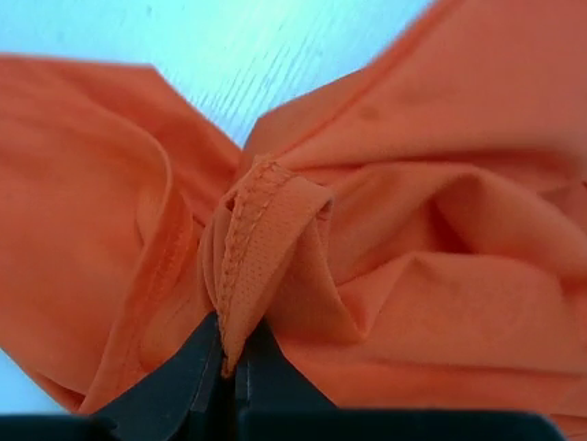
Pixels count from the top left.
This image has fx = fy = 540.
**Question:** the depth at the surface at x=96, y=217? Reply in plain English.
**Answer:** Roughly 0.242 metres.

**Question:** Could you estimate how far the surface at x=344, y=14 is from the camera? Reply in plain English.
**Answer:** 0.268 metres, roughly.

**Question:** I'm trying to tell which is farther from the camera, the surface at x=174, y=434 or the surface at x=511, y=349. Reply in plain English.
**Answer:** That would be the surface at x=511, y=349.

**Question:** Find the depth of the surface at x=182, y=380. Reply in plain English.
**Answer:** It's roughly 0.092 metres from the lens.

